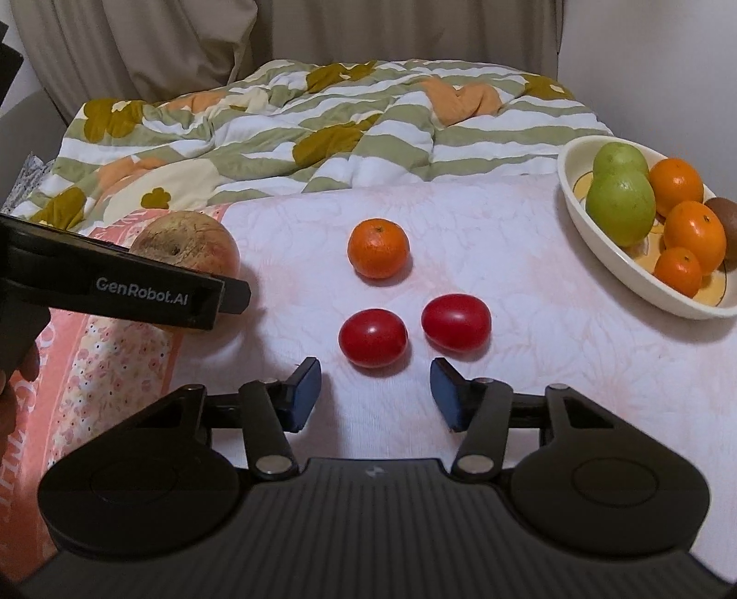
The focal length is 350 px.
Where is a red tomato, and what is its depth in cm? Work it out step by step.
Location: (372, 337)
Endpoints: (338, 338), (407, 338)
Size in pixels = 407 - 338 = 69 px
Actual size ≈ 3.3 cm
Distance = focal length · actual size / size in pixels = 350 · 3.3 / 69 = 16.7 cm
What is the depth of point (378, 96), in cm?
78.5
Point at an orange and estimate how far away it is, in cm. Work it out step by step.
Location: (377, 244)
Endpoints: (347, 248), (409, 248)
Size in pixels = 409 - 347 = 62 px
Actual size ≈ 3.6 cm
Distance = focal length · actual size / size in pixels = 350 · 3.6 / 62 = 20.3 cm
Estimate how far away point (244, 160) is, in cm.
63.6
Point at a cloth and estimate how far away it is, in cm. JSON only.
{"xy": [505, 242], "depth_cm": 21.8}
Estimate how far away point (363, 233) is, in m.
0.196
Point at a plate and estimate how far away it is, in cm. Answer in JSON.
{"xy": [633, 265], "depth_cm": 15.5}
